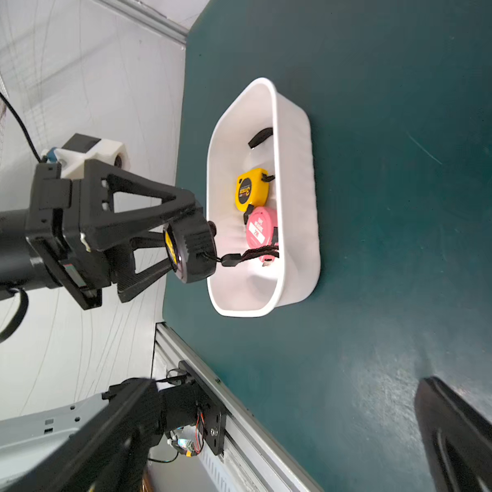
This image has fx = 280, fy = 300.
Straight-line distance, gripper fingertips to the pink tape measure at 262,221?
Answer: About 273 mm
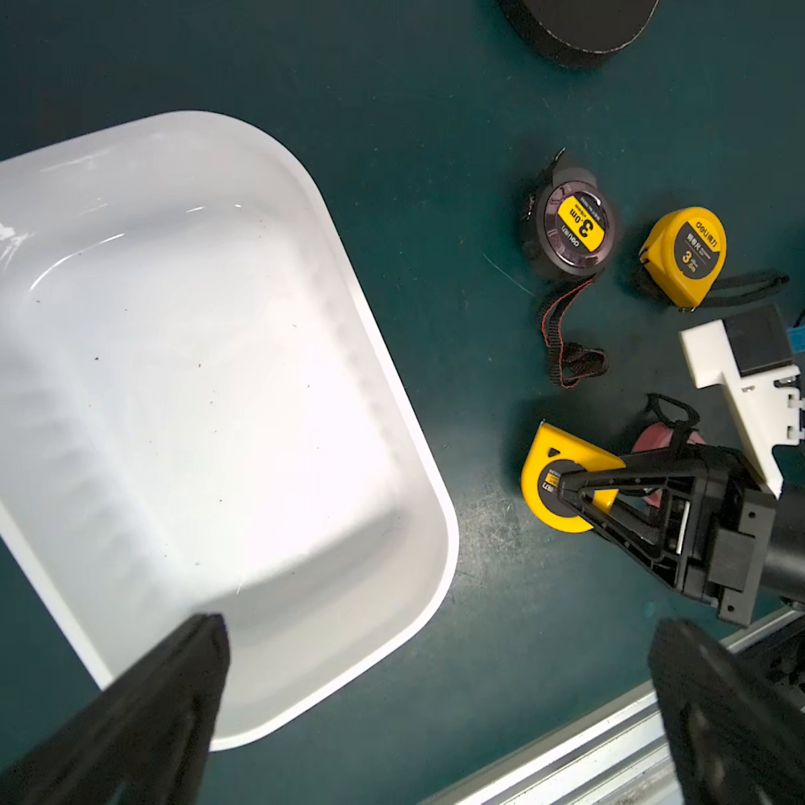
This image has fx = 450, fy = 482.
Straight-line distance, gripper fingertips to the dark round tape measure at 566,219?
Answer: About 239 mm
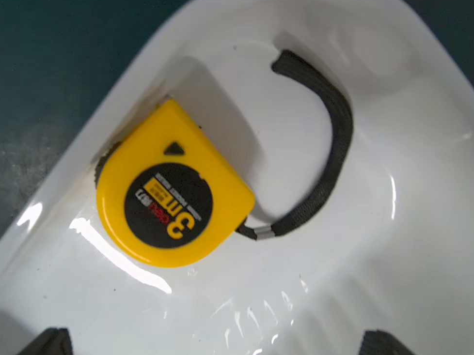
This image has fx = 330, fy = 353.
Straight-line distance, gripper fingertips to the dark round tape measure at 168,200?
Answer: About 54 mm
